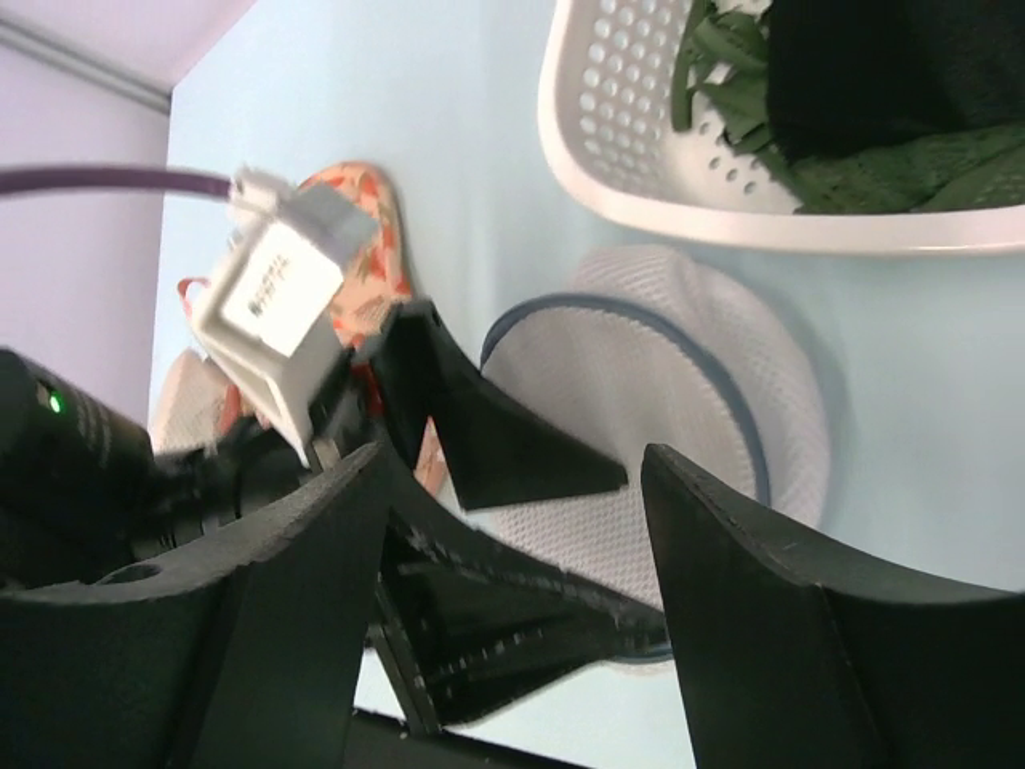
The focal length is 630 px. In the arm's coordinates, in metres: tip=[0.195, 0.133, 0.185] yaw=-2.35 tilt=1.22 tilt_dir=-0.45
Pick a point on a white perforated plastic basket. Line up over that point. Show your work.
White perforated plastic basket: at (614, 151)
Going straight down, the gripper lands at: (775, 484)
Gap right in the image: about -0.040 m
Gap up in the image: about 0.152 m
Image right, in the arm's axes = (cos(yaw), sin(yaw)) = (cos(-2.35), sin(-2.35)) = (-0.703, -0.711)
Image up, in the arm's axes = (-sin(yaw), cos(yaw)) = (0.711, -0.703)
Move = gap right * image right + gap up * image up = -0.040 * (-0.703, -0.711) + 0.152 * (0.711, -0.703) = (0.136, -0.078) m
Target = tip + move = (0.195, 0.133) + (0.136, -0.078) = (0.331, 0.055) m
Length of the move = sqrt(0.136^2 + (-0.078)^2) = 0.157 m
Lined up already (within 0.02 m)? 0.157 >= 0.02, so no
